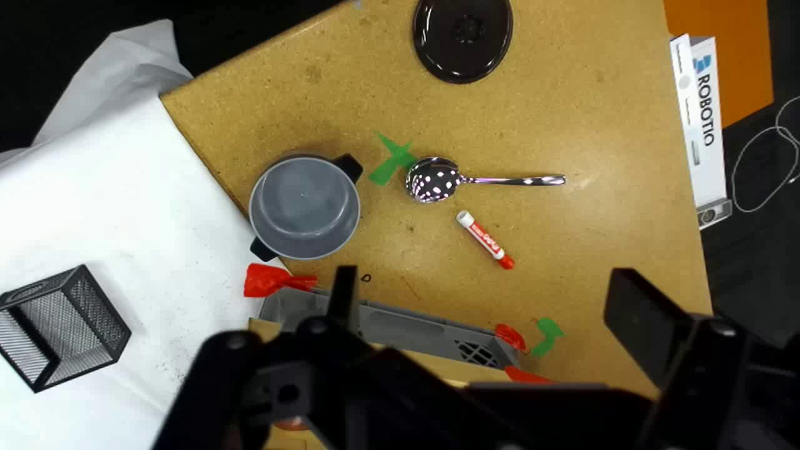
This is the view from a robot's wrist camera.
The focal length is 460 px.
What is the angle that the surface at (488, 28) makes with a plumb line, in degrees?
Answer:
83
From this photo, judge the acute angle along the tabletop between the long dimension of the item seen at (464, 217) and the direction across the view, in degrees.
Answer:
46
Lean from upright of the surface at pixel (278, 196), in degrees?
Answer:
84
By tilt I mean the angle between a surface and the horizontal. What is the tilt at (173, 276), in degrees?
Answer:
2
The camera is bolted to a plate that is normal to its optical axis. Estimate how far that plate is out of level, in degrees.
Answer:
25
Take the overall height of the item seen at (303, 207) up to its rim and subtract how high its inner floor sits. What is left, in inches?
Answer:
2
